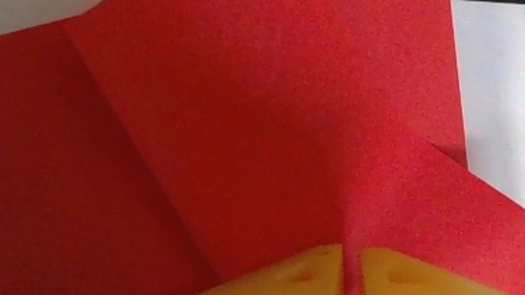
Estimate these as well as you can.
Input: Is the red sheet at <57, 218> on the gripper's right or left side?
a: right b: left
Output: b: left
Input: Camera-to-red sheet at <57, 218> range?
a: 3.4 centimetres b: 6.4 centimetres c: 1.8 centimetres
Output: b: 6.4 centimetres
